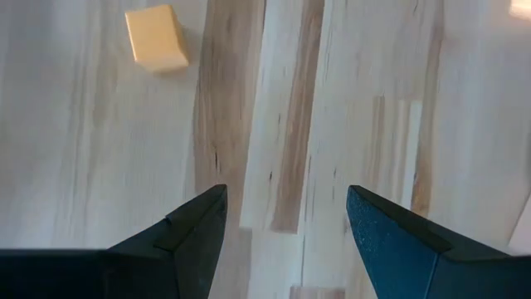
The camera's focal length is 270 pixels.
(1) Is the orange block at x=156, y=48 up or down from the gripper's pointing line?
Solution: up
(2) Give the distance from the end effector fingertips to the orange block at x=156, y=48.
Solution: 12.8 centimeters
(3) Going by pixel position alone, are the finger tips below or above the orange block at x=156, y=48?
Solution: below
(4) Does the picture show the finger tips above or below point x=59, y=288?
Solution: above
